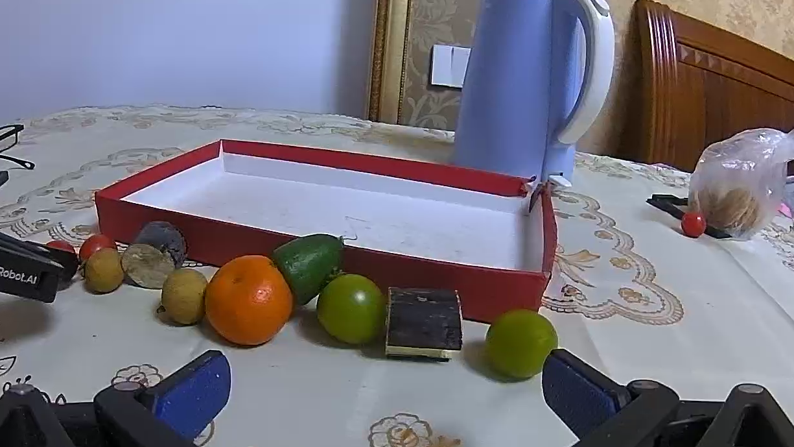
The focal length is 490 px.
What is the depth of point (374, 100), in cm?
100.9
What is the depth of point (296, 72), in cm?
107.2
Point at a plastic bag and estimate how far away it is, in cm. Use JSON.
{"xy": [736, 189], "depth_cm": 39.9}
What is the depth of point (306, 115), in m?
0.795
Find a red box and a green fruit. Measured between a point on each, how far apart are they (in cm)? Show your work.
Red box: at (322, 185), depth: about 45.1 cm
Green fruit: at (351, 305), depth: about 22.6 cm
Difference across the image: about 9.2 cm
Depth difference = 45.1 - 22.6 = 22.5 cm
Straight-line distance = sqrt(difference across the image^2 + depth difference^2) = sqrt(9.2^2 + 22.5^2) = 24.3 cm
